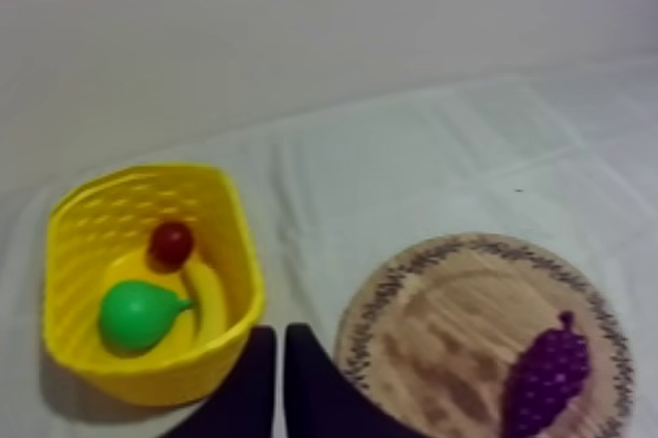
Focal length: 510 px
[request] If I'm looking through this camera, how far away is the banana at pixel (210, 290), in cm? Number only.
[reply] 50.7
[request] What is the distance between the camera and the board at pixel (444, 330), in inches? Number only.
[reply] 18.8
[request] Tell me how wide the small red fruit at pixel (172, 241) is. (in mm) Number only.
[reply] 46
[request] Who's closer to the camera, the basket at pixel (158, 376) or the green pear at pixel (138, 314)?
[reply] basket
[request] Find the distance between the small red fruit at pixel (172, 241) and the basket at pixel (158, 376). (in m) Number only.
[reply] 0.176
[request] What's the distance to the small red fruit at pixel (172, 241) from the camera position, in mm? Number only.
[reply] 527
